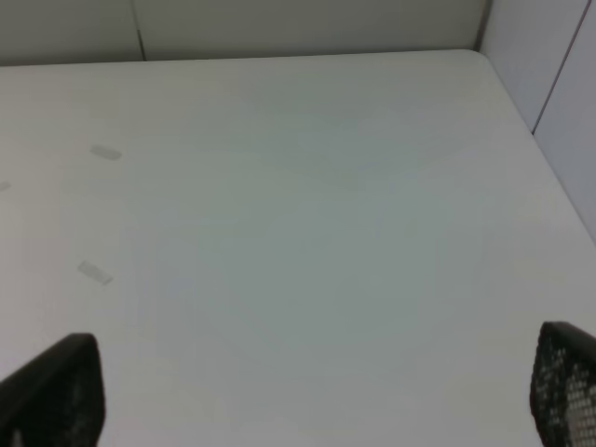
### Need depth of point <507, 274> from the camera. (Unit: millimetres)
461 mm

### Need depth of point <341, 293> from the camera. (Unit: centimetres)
44.2 cm

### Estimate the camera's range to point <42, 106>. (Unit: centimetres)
58.9 cm

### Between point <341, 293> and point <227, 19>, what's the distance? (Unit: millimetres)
368 mm

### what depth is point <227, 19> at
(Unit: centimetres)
64.4 cm

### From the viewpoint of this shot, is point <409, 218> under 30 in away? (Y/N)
Y

